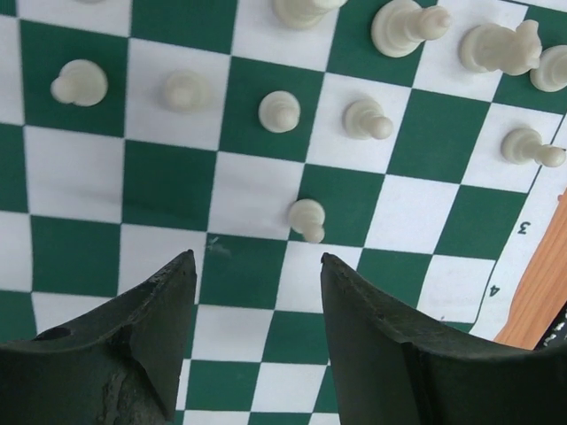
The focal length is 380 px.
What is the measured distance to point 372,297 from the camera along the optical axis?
0.102 m

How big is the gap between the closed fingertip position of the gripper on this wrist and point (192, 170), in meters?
0.046

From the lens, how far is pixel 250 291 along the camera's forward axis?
0.604 ft

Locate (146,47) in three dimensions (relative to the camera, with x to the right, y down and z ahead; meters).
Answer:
(-0.050, -0.060, 0.137)

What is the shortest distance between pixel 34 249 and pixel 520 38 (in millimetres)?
204

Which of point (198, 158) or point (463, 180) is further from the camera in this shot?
point (463, 180)

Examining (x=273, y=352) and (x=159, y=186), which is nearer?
(x=159, y=186)

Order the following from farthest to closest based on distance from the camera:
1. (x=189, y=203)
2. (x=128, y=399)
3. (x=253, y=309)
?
(x=253, y=309) → (x=189, y=203) → (x=128, y=399)

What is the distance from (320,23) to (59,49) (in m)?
0.095

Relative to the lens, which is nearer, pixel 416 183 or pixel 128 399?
pixel 128 399

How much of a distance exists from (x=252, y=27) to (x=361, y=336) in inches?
4.44

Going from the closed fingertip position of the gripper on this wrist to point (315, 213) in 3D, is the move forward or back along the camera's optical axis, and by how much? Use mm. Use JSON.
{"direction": "forward", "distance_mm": 19}

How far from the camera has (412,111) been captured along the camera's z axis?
163mm

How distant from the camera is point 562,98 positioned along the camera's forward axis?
172 millimetres

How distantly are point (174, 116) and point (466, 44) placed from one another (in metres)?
0.117

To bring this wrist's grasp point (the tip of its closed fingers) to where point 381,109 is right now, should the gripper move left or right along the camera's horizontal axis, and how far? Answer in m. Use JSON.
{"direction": "right", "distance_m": 0.049}

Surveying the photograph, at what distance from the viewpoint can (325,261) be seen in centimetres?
13.9

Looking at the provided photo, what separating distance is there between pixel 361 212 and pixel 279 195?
0.130 feet

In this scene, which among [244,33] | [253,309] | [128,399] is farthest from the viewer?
[253,309]

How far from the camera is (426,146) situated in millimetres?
170

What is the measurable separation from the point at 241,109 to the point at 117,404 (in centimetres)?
11.5

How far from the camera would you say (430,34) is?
122 millimetres

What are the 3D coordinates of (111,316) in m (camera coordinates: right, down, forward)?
(-0.038, 0.023, 0.082)

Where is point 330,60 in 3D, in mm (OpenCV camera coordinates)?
(18, -59, 149)

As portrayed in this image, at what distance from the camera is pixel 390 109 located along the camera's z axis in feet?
0.528

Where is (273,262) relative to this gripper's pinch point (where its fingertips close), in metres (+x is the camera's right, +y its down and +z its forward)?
(0.005, 0.005, 0.031)

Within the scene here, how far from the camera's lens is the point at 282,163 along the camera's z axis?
162 millimetres
